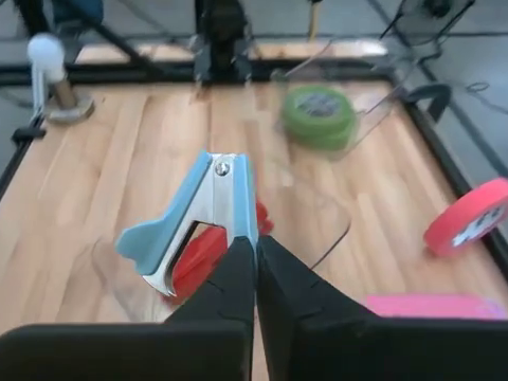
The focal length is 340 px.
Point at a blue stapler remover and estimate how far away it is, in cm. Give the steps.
Position in the image: (215, 200)
Edge pixels: (147, 280), (251, 175)
Apparent size = √((251 − 147)² + (280 − 175)²) = 148 px
Physical size ≈ 5.5 cm
Distance = focal length × physical size ÷ apparent size = 340 × 5.5 ÷ 148 = 12.6 cm
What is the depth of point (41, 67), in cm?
60.9
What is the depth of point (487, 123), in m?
2.02
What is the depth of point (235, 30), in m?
0.67
